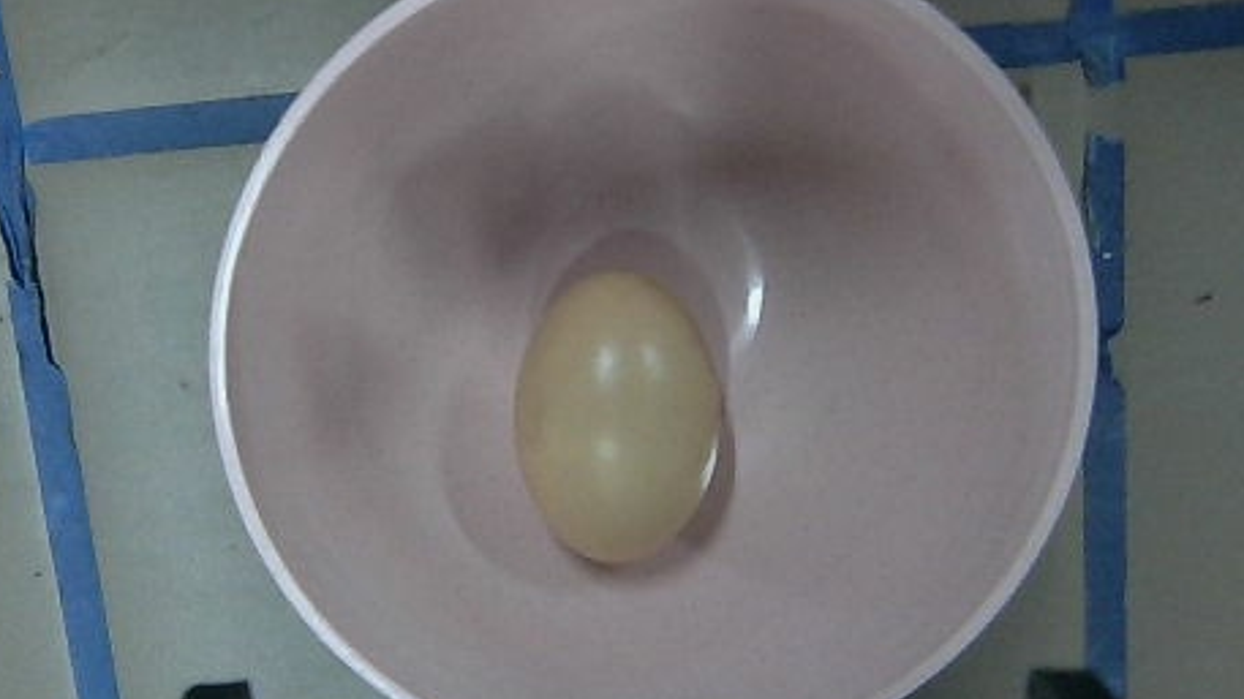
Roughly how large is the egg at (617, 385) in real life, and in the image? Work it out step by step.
Actual span ~ 5.8 cm
Edge pixels: (617, 273), (617, 561)
Apparent span = 561 - 273 = 288 px
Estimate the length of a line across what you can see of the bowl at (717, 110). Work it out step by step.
Actual span ~ 15.1 cm
Edge pixels: (210, 348), (1095, 348)
Apparent span = 1095 - 210 = 885 px
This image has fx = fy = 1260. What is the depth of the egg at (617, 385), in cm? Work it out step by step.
Depth = focal length * actual span / apparent span = 1260 * 5.8 / 288 = 25.4 cm
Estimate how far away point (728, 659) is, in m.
0.246
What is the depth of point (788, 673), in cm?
24.0
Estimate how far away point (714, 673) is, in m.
0.244
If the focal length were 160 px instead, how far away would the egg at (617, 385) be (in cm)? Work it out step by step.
Depth = focal length * actual span / apparent span = 160 * 5.8 / 288 = 3.2 cm
